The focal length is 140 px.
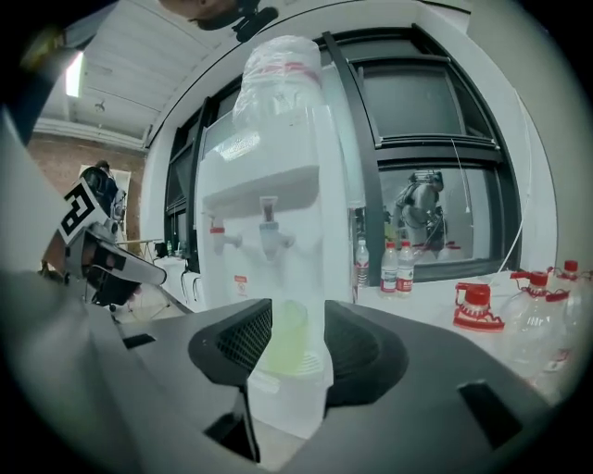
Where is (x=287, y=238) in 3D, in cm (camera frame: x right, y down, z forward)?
(-1.5, 0.9, 21.8)

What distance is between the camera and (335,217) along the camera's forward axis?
16.4 centimetres

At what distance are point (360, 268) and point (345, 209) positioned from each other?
53.1cm

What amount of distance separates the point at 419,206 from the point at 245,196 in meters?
0.89

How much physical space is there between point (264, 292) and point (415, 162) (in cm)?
90.2

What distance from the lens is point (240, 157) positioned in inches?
8.26

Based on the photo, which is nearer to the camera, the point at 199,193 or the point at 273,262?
the point at 273,262

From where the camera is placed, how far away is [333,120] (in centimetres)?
15.7

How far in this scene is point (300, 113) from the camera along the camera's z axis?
16.9 centimetres

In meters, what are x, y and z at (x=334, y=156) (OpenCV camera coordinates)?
(0.045, -0.093, 0.156)

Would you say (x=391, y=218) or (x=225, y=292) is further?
(x=391, y=218)

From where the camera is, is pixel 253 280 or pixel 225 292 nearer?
pixel 253 280

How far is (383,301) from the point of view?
0.46 metres

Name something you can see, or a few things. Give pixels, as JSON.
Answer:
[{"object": "cup", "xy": [283, 339]}]

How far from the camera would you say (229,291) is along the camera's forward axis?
280 mm

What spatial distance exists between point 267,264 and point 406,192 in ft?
2.80

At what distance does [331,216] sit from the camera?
0.547 feet

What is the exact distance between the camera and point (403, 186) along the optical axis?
675mm
